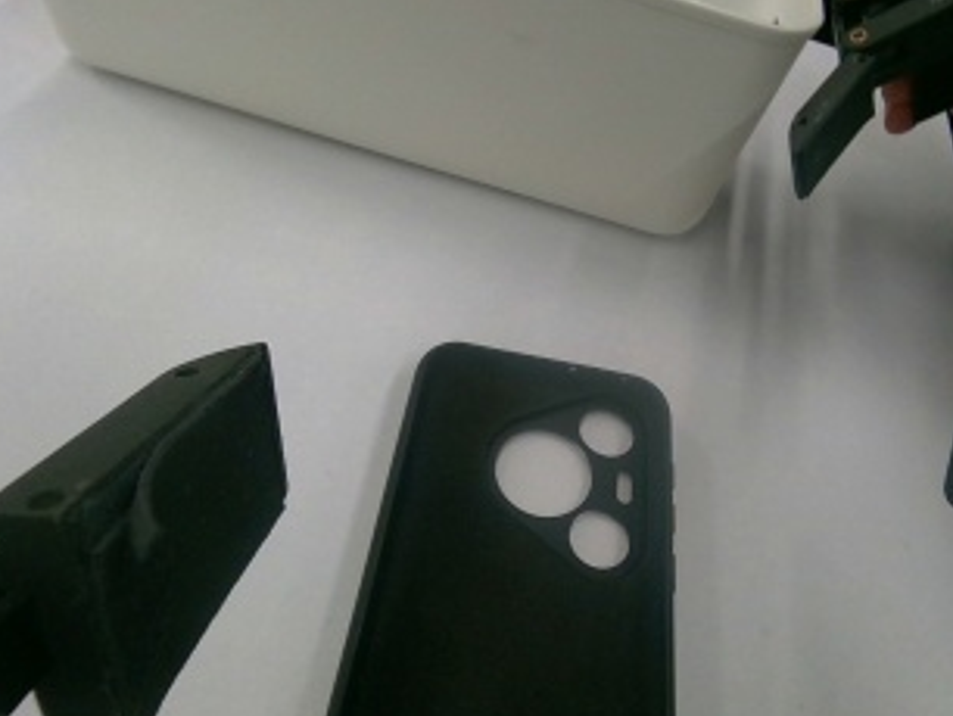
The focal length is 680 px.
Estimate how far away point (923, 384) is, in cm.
25.7
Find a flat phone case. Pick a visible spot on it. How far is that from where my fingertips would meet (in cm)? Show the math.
Where the fingertips would meet: at (602, 370), depth ~ 11.2 cm
Flat phone case: at (518, 558), depth ~ 18.1 cm
Ahead = object depth - fingertip depth = 18.1 - 11.2 = 6.9 cm
Right of the fingertips ~ -1.6 cm
Down from the fingertips ~ 5.2 cm
Distance = sqrt(ahead**2 + right**2 + down**2) = sqrt(6.9**2 + (-1.6)**2 + 5.2**2) = 8.8 cm
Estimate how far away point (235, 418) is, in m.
0.080
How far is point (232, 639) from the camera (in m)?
0.157
